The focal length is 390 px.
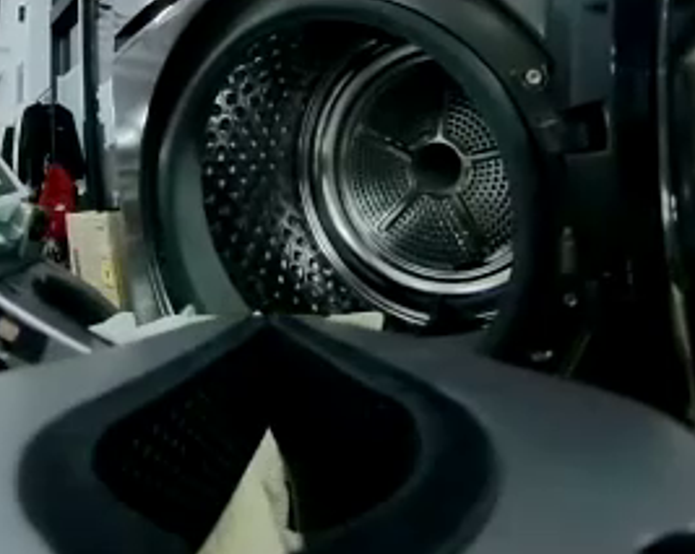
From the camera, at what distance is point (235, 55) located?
33.1 centimetres

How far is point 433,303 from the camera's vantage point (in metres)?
0.777

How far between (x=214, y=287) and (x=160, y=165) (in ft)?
0.562

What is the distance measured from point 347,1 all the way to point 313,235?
56.4 cm

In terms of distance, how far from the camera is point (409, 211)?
0.776 metres

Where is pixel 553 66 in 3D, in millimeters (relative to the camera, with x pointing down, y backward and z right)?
(-117, -210, 133)

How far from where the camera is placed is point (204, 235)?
49.4cm

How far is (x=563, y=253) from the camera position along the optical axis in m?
0.224

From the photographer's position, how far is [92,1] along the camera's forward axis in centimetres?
236.3

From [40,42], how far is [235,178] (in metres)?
4.228

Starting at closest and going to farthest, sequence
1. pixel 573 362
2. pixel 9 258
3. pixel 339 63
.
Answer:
pixel 9 258, pixel 573 362, pixel 339 63

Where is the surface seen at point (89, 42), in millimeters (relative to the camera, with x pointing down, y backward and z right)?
(-1884, -2466, -2221)

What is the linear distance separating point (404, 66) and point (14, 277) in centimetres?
72.5

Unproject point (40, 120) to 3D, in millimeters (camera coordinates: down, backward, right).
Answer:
(-1061, -2328, -2418)

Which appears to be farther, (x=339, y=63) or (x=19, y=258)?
(x=339, y=63)

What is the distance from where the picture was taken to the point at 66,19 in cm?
265.7

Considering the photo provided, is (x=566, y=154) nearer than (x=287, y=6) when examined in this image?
Yes

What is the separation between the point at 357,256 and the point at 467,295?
0.740 ft

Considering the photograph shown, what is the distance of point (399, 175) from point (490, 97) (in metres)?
0.531

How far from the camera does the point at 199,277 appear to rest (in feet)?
1.560

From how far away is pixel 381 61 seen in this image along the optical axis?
68.3cm

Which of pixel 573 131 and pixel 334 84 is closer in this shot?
pixel 573 131

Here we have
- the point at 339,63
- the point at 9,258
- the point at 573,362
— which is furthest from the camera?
the point at 339,63
